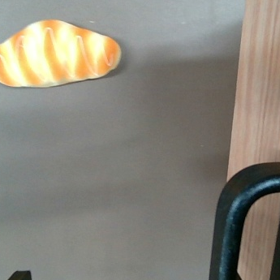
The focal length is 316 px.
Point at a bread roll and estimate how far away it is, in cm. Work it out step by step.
Location: (52, 53)
Endpoints: (45, 19), (57, 85)
Size in the image = √((57 − 45)² + (85 − 19)²) = 67 px
Real size ≈ 6.3 cm
Distance from the camera = focal length × real size / size in the image = 316 × 6.3 / 67 = 29.7 cm
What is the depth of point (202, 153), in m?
0.39
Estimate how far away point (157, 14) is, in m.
0.33
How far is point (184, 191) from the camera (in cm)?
39.9
